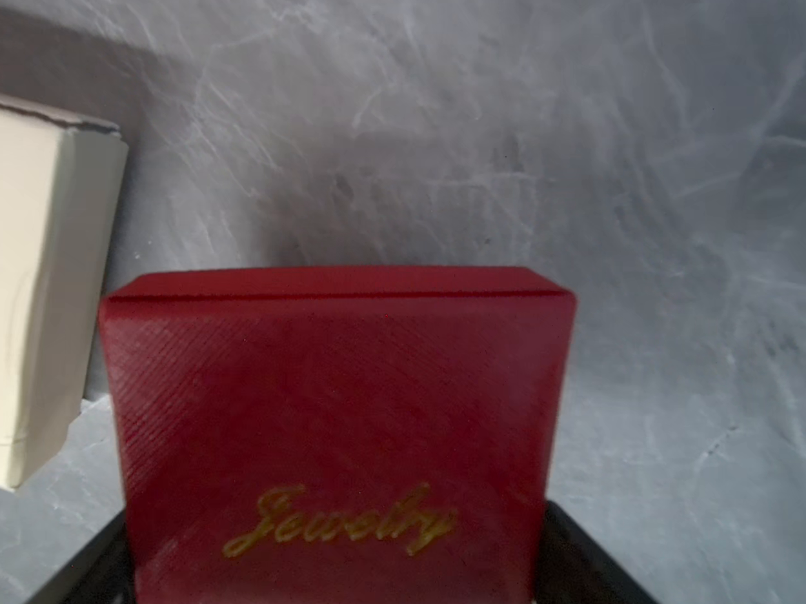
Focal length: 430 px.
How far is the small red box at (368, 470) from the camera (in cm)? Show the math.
Actual span ≈ 7.7 cm
Edge pixels: (122, 470), (546, 470)
Span in the image = 546 - 122 = 424 px
Distance = focal length × actual span / span in the image = 430 × 7.7 / 424 = 7.8 cm
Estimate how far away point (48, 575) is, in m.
0.160
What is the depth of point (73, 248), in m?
0.110
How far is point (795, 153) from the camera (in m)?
0.128
